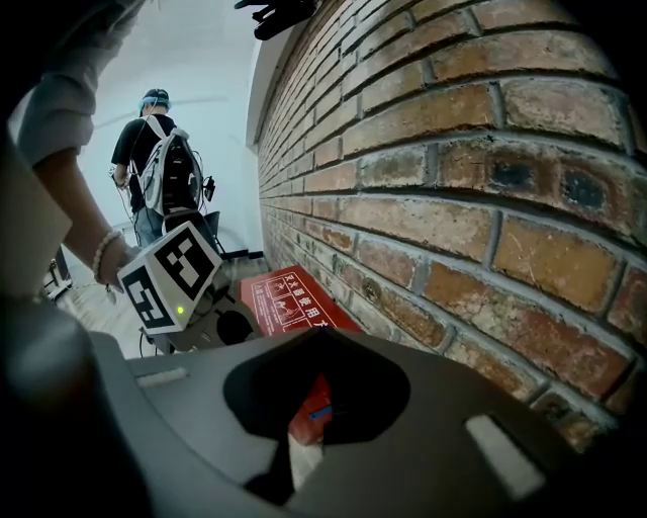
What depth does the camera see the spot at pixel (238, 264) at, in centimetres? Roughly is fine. Around 180 cm.
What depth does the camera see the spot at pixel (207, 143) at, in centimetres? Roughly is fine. Around 134 cm.
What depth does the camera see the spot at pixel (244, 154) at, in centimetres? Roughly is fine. Around 155 cm.
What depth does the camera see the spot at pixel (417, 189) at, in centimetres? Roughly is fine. Around 15 cm.
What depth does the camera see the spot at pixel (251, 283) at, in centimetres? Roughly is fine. Around 40 cm.
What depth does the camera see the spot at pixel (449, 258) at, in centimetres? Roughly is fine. Around 13 cm.
